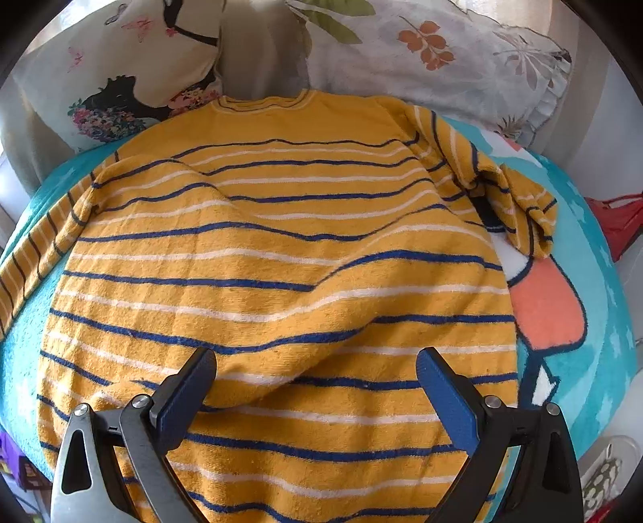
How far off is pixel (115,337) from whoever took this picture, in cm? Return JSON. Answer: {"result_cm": 12.3}
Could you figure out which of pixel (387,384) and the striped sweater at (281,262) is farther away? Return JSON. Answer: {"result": "striped sweater at (281,262)"}
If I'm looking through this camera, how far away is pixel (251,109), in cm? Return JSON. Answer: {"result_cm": 26.2}
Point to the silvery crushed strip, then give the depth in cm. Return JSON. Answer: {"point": null, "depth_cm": null}
